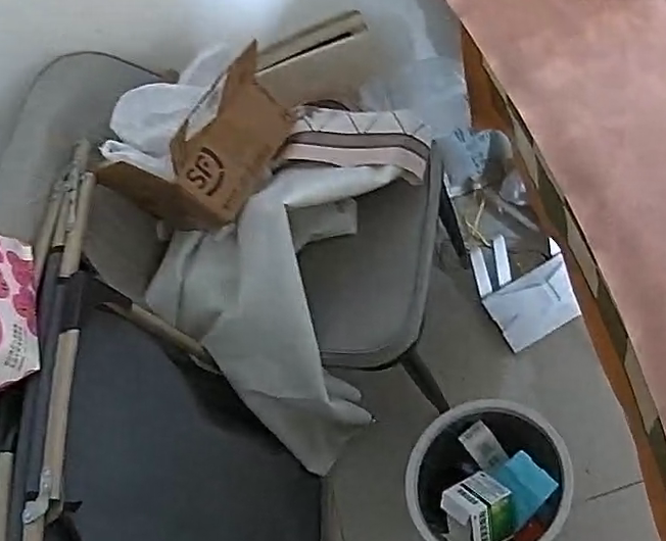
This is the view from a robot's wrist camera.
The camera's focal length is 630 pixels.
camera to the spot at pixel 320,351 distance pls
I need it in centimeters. Approximately 83.5 cm
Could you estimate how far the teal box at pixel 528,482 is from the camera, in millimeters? Approximately 811 mm
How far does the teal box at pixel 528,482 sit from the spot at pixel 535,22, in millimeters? Approximately 594 mm
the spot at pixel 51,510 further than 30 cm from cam Yes
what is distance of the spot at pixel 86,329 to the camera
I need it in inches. Approximately 26.8 in
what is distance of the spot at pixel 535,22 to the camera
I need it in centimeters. Approximately 60.4 cm
